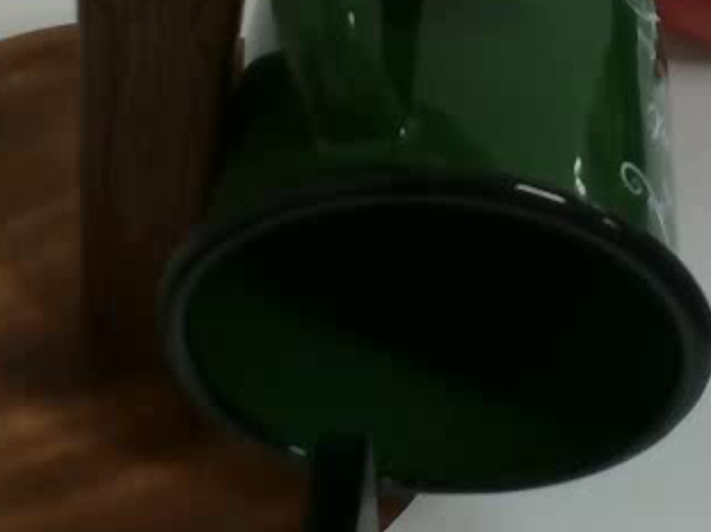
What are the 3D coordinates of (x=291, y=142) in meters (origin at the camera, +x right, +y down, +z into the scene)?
(-0.010, -0.020, 0.221)

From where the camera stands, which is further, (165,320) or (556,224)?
(165,320)

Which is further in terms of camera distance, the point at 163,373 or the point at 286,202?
the point at 163,373

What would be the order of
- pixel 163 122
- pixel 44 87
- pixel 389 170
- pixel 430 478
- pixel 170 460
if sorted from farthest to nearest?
1. pixel 44 87
2. pixel 170 460
3. pixel 430 478
4. pixel 163 122
5. pixel 389 170

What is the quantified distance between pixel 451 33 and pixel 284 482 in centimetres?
12.7

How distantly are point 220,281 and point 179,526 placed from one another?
0.069 meters

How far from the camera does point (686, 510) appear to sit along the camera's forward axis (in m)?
0.327

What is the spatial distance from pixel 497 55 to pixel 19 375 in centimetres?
14.6

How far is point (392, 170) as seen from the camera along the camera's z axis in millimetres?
207

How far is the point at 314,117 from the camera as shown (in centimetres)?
21.6

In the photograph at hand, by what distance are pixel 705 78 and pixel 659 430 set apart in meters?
0.166

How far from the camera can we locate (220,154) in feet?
0.808

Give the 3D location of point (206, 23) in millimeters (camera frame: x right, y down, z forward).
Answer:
(-23, -37, 215)

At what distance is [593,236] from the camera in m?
0.210

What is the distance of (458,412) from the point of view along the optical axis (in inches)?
11.12

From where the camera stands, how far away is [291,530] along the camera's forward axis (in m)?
0.306

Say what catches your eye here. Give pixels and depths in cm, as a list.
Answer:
- mug [469,186]: 20.6 cm

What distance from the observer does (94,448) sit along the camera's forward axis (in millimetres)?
308
